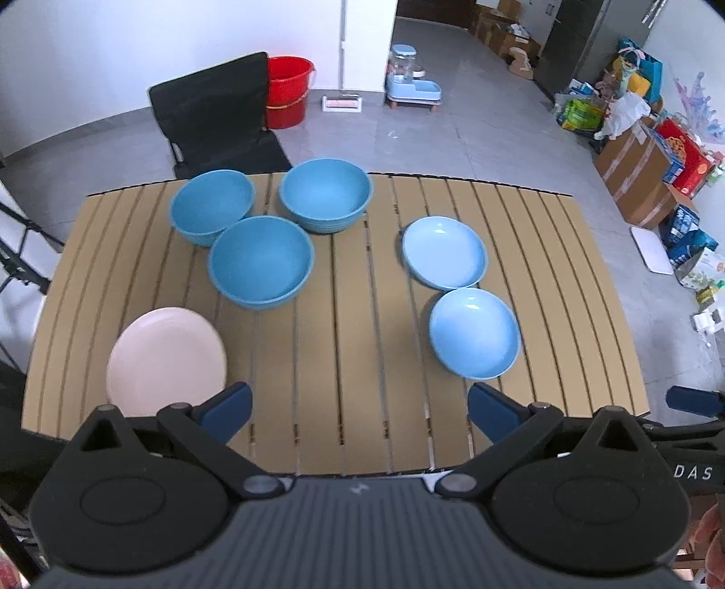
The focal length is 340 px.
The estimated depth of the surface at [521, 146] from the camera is 62.2 in.
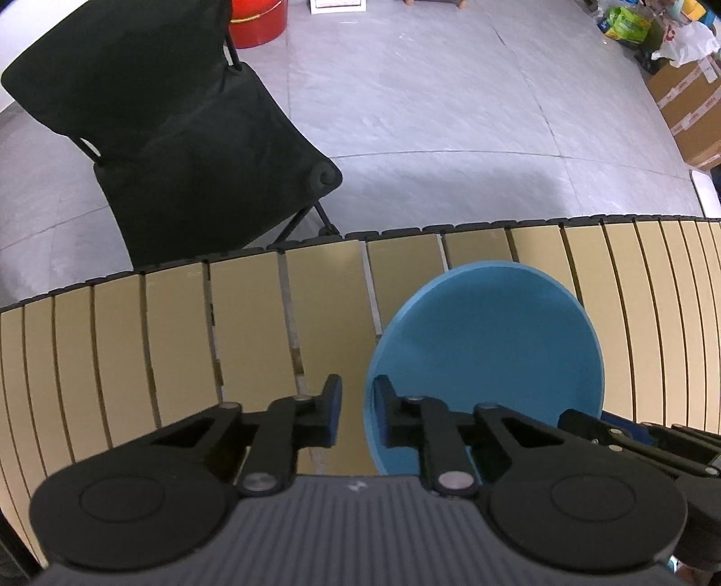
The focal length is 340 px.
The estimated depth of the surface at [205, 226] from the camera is 19.3 in.
